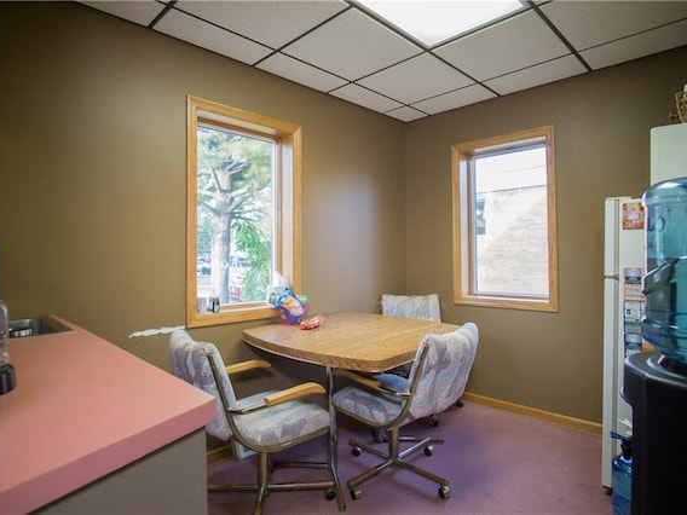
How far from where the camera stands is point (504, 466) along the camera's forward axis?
241cm

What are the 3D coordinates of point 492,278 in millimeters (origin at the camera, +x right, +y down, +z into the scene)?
(1377, 194, 3547)

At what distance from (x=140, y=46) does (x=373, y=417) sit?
245 centimetres

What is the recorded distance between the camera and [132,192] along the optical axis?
2.27 m

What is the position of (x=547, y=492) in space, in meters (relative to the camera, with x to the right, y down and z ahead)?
(1.13, 1.30, 2.12)

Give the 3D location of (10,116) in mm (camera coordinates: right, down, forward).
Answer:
(-1557, -660, 1894)

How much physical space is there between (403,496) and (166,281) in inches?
72.0

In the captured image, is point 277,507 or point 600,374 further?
point 600,374

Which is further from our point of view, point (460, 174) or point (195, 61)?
point (460, 174)

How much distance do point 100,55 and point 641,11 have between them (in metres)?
2.92

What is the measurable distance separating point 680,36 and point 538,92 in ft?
2.97

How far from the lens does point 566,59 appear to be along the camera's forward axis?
2615 mm

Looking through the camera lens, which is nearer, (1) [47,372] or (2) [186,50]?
(1) [47,372]

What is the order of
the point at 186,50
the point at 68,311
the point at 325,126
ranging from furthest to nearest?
the point at 325,126 → the point at 186,50 → the point at 68,311

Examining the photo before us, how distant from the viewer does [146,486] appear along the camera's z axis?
2.52 ft

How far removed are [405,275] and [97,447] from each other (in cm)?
348

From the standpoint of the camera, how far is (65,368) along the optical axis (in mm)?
1187

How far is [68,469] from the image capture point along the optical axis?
0.64m

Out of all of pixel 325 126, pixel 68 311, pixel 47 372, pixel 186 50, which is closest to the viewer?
pixel 47 372

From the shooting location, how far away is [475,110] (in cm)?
345

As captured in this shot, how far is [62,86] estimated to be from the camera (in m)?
2.03

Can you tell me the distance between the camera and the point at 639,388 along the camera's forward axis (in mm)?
832

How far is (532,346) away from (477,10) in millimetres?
2464
